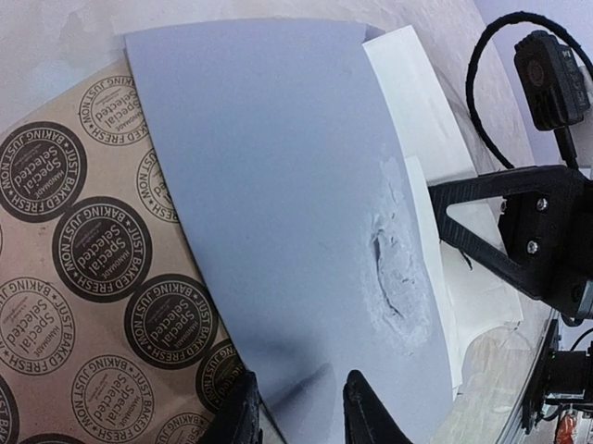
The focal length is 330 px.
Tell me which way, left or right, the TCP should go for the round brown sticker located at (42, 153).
Easy: left.
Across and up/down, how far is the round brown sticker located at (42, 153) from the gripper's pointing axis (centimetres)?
Shift 6.9 centimetres to the left and 7.4 centimetres up.
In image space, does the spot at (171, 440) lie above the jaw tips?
No.
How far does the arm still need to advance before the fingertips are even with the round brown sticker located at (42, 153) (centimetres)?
Roughly 0.7 centimetres.
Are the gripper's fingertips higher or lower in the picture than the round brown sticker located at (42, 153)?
The gripper's fingertips are lower in the picture.
